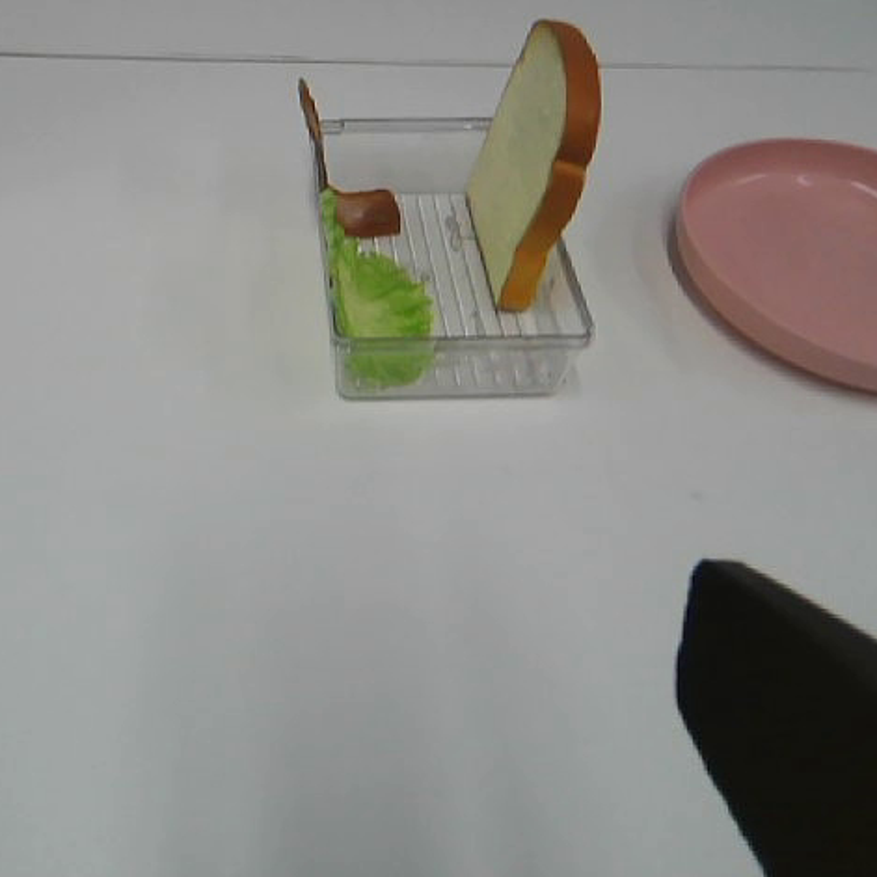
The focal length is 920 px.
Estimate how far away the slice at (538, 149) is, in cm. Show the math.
Real span ~ 14.0 cm
Edge pixels: (489, 276), (583, 37)
Apparent span = sqrt((583 - 489)**2 + (276 - 37)**2) = 257 px
Distance from the camera = focal length * real span / apparent span = 920 * 14.0 / 257 = 50.1 cm
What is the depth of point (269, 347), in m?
0.51
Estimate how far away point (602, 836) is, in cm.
35.6
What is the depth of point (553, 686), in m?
0.39
